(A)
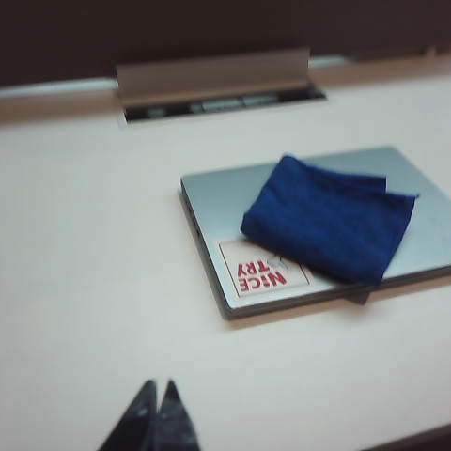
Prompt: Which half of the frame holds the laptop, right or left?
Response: Right

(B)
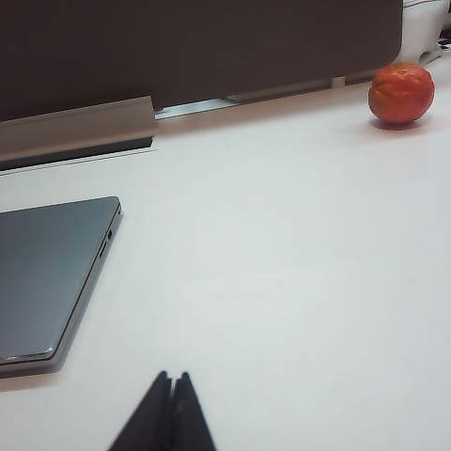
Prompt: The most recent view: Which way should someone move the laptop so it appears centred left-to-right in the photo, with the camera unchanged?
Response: Right

